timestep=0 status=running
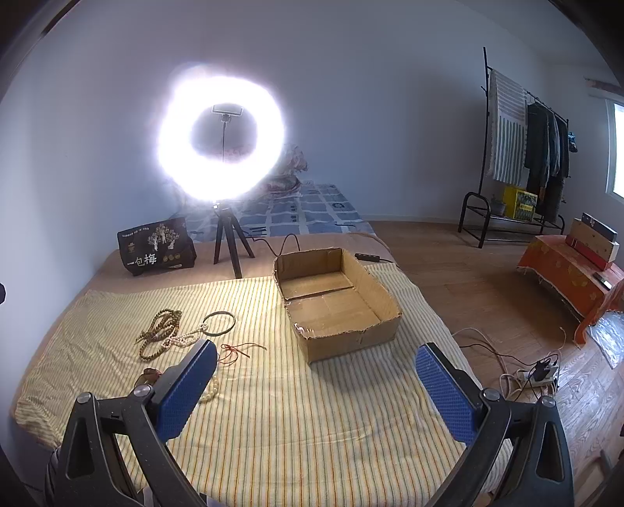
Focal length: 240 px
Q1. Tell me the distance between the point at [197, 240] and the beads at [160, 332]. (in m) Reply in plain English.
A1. distance from the point at [197, 240] to the beads at [160, 332] is roughly 0.49 meters

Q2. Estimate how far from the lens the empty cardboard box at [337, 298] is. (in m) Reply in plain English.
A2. The empty cardboard box at [337, 298] has a depth from the camera of 0.50 meters.

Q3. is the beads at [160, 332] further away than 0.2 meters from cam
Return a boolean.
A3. true

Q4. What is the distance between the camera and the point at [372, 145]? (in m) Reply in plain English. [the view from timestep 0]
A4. The estimated depth of the point at [372, 145] from the camera is 1.64 meters.

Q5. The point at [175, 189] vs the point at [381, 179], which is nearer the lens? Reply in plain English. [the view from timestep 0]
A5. Between the point at [175, 189] and the point at [381, 179], the lens is nearest to the point at [175, 189].

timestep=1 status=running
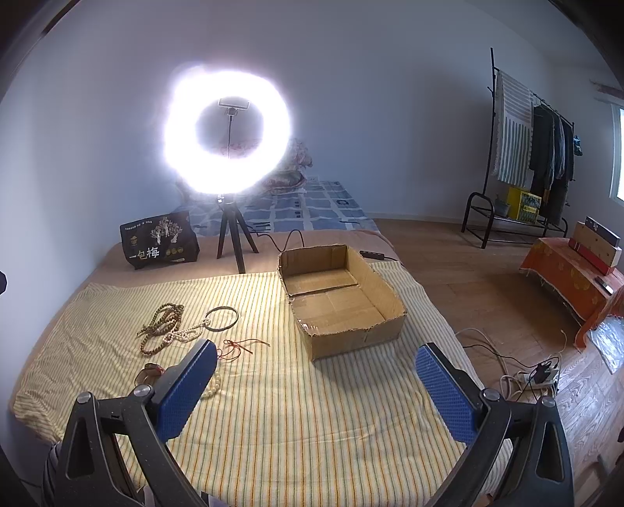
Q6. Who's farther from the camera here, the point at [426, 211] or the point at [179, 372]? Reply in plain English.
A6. Between the point at [426, 211] and the point at [179, 372], the object deeper in the scene is the point at [426, 211].

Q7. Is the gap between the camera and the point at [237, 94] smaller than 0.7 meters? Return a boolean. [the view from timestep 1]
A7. true

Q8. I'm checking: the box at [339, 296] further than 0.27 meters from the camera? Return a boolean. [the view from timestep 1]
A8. true

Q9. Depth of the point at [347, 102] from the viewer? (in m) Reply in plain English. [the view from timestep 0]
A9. The camera is separated from the point at [347, 102] by 1.46 meters.

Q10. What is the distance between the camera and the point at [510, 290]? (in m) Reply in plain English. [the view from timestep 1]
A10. As far as I can tell, the point at [510, 290] is 1.05 meters from the camera.

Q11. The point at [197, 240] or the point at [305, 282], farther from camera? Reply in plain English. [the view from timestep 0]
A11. Looking at the point at [197, 240] and the point at [305, 282], the one further back is the point at [197, 240].

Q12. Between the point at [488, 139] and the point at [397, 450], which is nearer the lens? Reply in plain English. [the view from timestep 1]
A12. Of the point at [397, 450] and the point at [488, 139], the camera is closer to the point at [397, 450].

